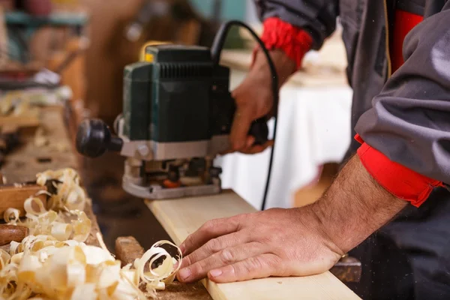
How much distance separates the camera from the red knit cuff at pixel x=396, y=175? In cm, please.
It's 96.5 centimetres away.
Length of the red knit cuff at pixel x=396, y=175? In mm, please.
105 millimetres, roughly.
